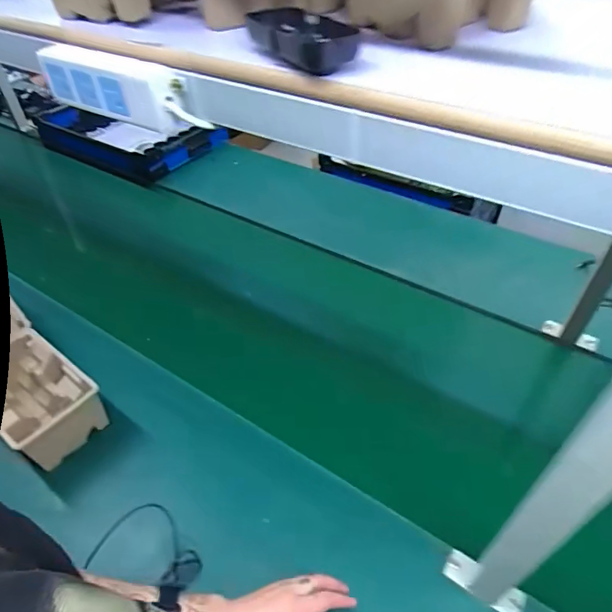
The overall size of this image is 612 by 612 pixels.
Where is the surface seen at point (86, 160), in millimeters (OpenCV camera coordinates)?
(-787, -520, 1618)

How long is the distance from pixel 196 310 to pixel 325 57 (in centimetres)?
110.7

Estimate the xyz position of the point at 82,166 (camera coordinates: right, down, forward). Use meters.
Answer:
(-0.802, -0.500, 1.625)

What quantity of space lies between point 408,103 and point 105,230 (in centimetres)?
143.3

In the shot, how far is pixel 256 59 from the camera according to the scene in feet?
1.226

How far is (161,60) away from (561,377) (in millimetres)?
968

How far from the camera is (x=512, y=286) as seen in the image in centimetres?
111.2

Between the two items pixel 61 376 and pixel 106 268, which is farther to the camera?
pixel 106 268

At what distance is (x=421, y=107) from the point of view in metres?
0.302

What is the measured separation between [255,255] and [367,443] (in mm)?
658

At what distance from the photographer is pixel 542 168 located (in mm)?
278

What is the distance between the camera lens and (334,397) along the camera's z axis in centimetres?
135.2

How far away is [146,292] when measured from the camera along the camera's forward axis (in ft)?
4.724

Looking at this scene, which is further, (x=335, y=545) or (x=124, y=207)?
(x=124, y=207)

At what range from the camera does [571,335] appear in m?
0.939

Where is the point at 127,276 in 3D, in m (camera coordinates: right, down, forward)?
(-0.579, -0.097, 1.470)

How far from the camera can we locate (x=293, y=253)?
123.6 centimetres

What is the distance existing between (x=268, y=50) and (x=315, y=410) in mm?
1146

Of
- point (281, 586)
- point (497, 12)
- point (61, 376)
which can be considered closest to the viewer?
point (497, 12)

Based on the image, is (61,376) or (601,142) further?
(61,376)

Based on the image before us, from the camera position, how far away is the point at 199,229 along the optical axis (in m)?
1.342

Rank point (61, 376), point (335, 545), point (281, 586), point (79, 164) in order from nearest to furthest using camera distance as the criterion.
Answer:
point (281, 586) < point (335, 545) < point (61, 376) < point (79, 164)

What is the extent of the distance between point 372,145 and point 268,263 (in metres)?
0.946
